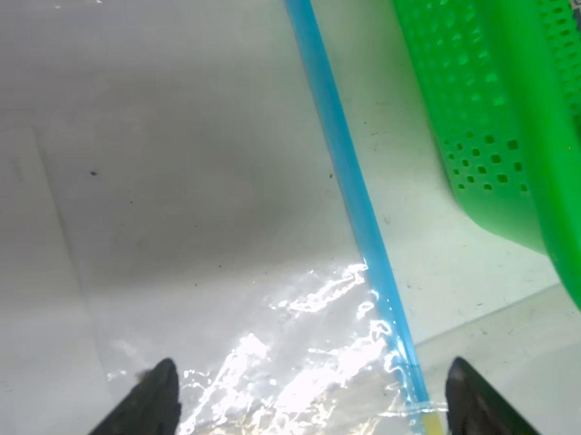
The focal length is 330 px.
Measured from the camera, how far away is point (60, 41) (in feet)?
0.523

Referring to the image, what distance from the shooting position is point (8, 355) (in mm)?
157

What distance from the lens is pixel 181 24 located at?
6.57 inches

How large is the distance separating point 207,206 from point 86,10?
4.25 inches

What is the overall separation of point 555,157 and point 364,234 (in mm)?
102

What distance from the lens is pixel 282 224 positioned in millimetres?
174

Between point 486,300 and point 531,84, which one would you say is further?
point 486,300

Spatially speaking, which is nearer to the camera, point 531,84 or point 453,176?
point 531,84

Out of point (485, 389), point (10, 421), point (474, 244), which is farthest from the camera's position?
point (474, 244)

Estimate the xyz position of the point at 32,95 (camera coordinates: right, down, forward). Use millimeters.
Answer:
(-121, -55, 158)

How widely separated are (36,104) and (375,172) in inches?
6.69

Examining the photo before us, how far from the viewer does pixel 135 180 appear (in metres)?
0.164

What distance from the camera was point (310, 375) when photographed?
0.176 m

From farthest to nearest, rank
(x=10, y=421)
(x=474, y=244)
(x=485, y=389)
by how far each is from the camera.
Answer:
1. (x=474, y=244)
2. (x=10, y=421)
3. (x=485, y=389)

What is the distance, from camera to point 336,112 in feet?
0.583

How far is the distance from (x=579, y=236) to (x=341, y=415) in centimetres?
13.8

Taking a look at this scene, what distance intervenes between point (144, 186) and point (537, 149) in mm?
160

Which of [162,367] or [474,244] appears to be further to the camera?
[474,244]

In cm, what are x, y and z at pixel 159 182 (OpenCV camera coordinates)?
(-6.4, -1.7, 16.6)

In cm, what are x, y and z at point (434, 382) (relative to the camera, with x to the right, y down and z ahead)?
(8.0, 8.4, 18.5)

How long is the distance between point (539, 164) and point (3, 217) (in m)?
0.211

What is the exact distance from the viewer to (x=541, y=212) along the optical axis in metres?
0.093

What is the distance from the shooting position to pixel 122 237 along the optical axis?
0.537 feet
